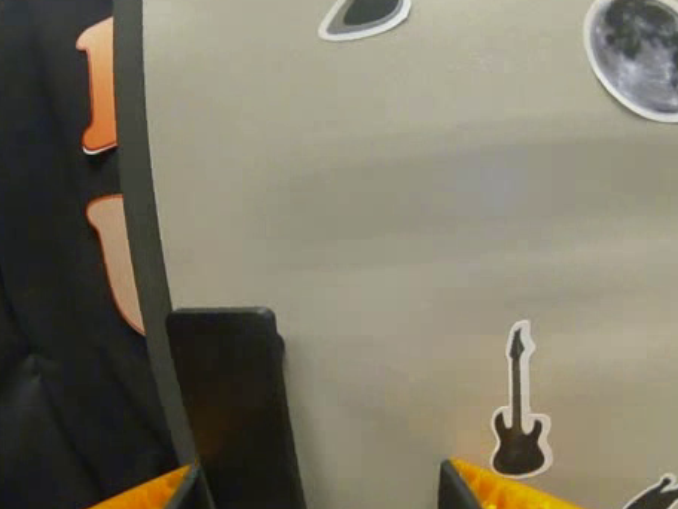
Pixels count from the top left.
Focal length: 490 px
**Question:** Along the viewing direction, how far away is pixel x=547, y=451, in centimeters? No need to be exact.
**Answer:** I'd estimate 13 cm.

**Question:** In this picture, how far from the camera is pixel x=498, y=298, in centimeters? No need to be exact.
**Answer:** 12 cm or so.

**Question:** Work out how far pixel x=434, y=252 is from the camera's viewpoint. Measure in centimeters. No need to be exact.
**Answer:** The camera is 12 cm from pixel x=434, y=252.

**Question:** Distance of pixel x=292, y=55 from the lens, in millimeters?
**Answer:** It's roughly 124 mm from the lens.

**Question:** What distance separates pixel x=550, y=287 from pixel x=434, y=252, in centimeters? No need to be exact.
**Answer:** It's about 3 cm.

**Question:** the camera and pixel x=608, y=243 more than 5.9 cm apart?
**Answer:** Yep

